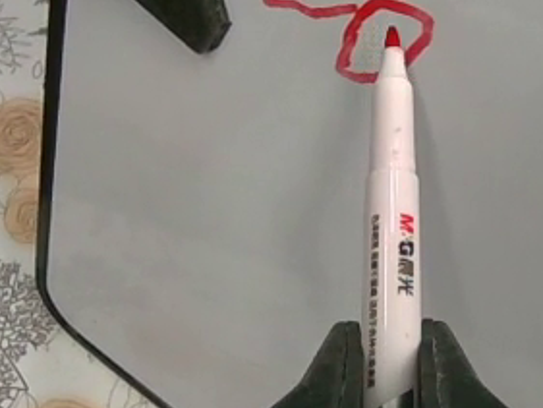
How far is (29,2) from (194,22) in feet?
0.817

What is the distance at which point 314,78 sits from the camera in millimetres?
182

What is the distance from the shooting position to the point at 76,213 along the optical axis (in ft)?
0.948

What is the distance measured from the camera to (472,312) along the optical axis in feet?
0.616

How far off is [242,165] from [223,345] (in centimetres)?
8.9

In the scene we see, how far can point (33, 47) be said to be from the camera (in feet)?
1.322

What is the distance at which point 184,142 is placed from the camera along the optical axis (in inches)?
8.90

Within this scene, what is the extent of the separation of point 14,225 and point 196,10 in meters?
0.218

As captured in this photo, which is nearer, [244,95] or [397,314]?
[397,314]

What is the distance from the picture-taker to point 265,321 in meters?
0.252

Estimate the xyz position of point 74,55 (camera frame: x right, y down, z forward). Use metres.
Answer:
(-0.056, -0.043, 0.236)

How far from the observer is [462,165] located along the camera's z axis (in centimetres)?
16.7

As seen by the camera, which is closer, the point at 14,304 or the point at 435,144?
the point at 435,144

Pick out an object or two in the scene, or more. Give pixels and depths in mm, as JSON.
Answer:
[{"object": "marker", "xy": [391, 213], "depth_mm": 129}]

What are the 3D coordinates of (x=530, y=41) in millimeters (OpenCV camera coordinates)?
(50, -31, 142)

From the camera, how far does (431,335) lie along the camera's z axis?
0.399 feet

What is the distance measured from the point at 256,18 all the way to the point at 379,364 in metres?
0.099
